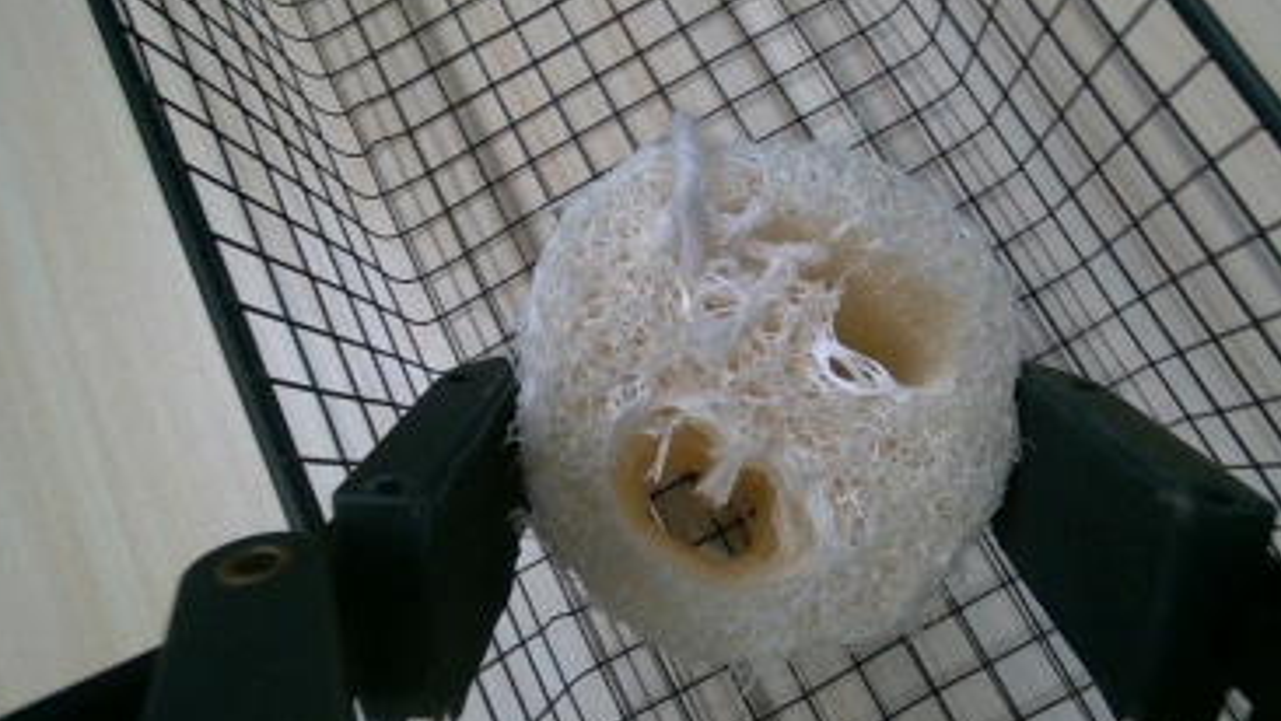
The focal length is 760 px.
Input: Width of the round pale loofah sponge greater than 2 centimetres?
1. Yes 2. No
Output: 1
